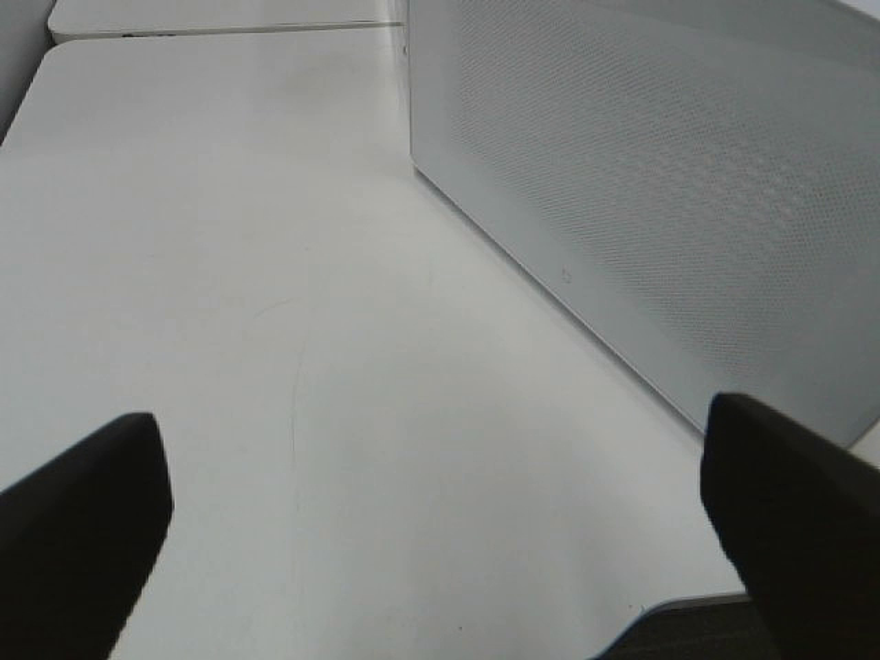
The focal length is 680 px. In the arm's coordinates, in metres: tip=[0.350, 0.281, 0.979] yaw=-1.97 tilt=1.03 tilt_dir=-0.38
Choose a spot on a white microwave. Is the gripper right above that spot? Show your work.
White microwave: at (670, 157)
Spot straight below the gripper: below the picture
Error right in the picture ≈ 0.107 m
Error up in the picture ≈ 0.199 m
Picture right, in the arm's axes = (cos(yaw), sin(yaw)) = (cos(-1.97), sin(-1.97)) = (-0.389, -0.921)
Picture up, in the arm's axes = (-sin(yaw), cos(yaw)) = (0.921, -0.389)
Move = error right · picture right + error up · picture up = 0.107 · (-0.389, -0.921) + 0.199 · (0.921, -0.389) = (0.142, -0.176) m
New position = tip + move = (0.350, 0.281) + (0.142, -0.176) = (0.492, 0.105) m
Length of the move = √(0.142² + (-0.176)²) = 0.226 m
Lined up (within 0.02 m)? 0.226 ≥ 0.02, so no
